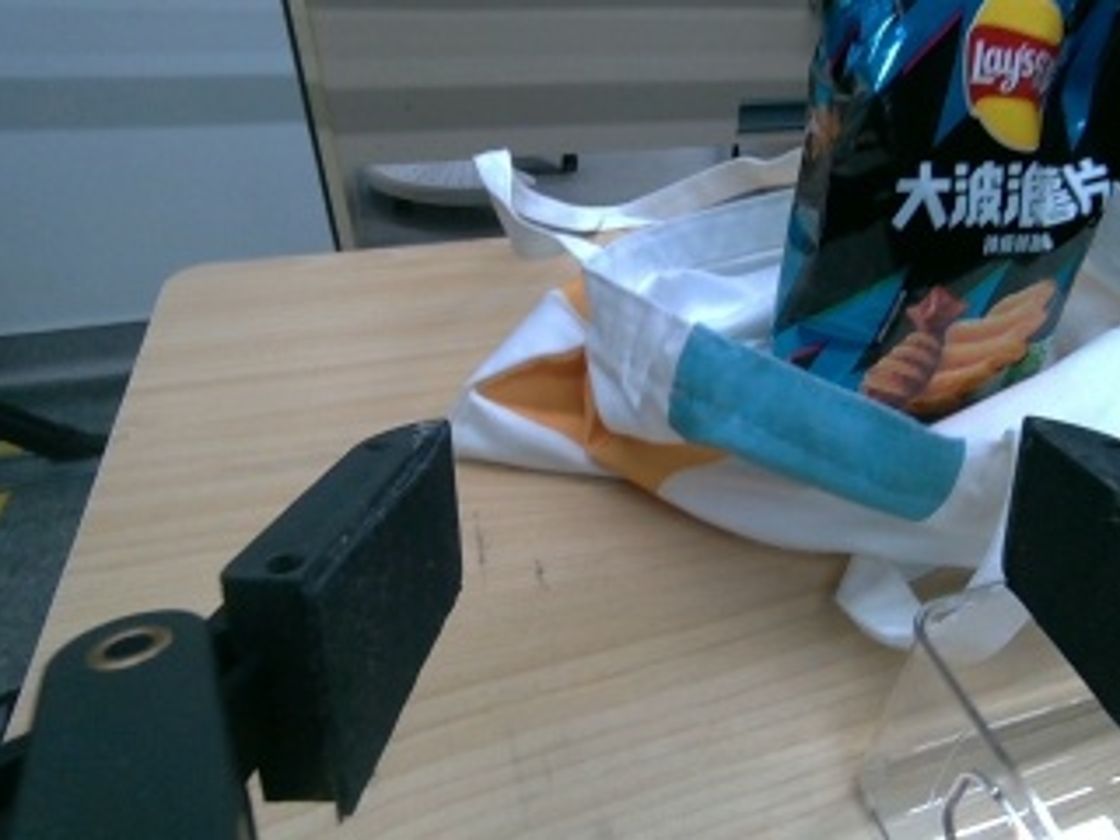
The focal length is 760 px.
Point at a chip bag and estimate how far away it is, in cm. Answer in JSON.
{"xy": [957, 183], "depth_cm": 26.7}
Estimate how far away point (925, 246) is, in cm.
27.1
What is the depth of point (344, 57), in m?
1.232
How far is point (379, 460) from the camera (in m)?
0.086
